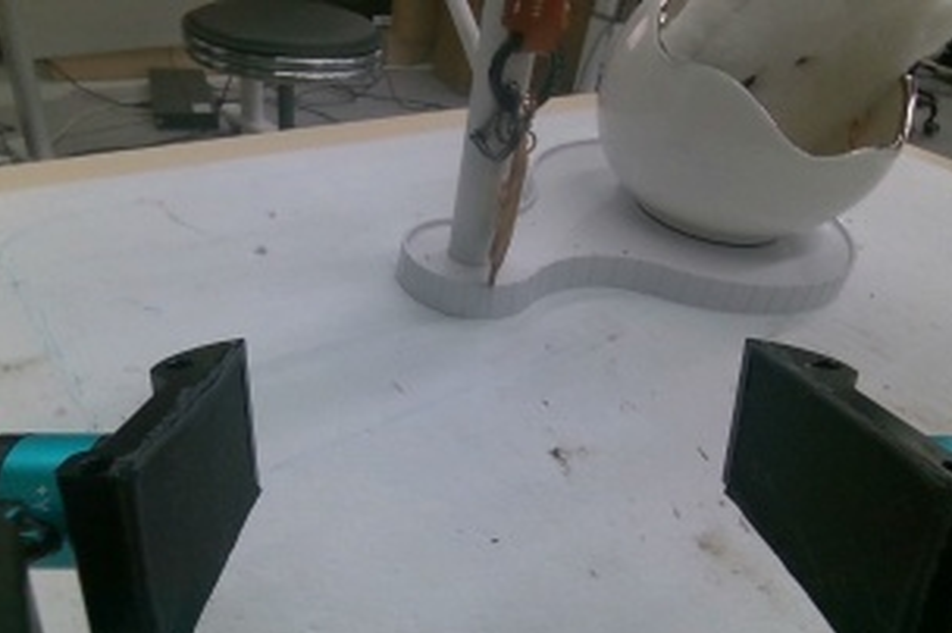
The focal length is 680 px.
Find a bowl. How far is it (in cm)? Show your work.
Pixel: (706, 161)
Opposite edges: (600, 97), (879, 179)
Apparent size = √((879 - 600)² + (179 - 97)²) = 291 px
Actual size ≈ 12.5 cm
Depth = focal length · actual size / apparent size = 680 · 12.5 / 291 = 29.2 cm
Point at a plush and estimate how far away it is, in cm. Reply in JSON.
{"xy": [815, 54], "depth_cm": 29.3}
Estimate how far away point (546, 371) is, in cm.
25.2
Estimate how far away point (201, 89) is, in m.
2.129
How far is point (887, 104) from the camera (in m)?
0.308
